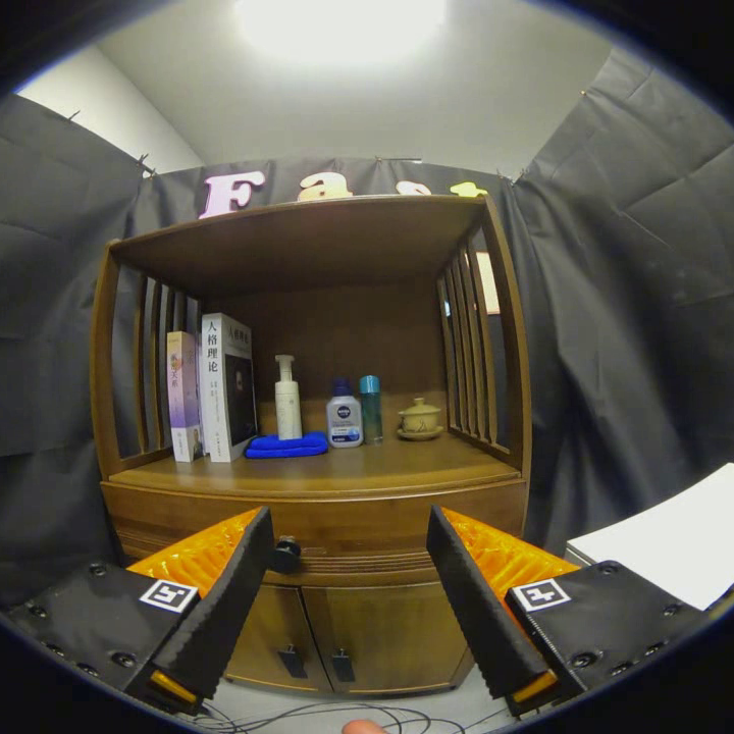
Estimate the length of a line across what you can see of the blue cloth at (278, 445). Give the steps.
Real span ≈ 13.8 cm
Opposite edges: (246, 448), (327, 442)
Span in the image = √((327 - 246)² + (448 - 442)²) = 81 px
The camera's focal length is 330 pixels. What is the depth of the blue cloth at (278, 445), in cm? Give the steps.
Distance from the camera = focal length × real span / span in the image = 330 × 13.8 / 81 = 56.2 cm
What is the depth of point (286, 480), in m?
0.40
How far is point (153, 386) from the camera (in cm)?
50.6
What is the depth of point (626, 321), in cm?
82.3
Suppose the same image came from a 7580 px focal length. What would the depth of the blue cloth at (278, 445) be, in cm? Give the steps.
Distance from the camera = focal length × real span / span in the image = 7580 × 13.8 / 81 = 1291.4 cm
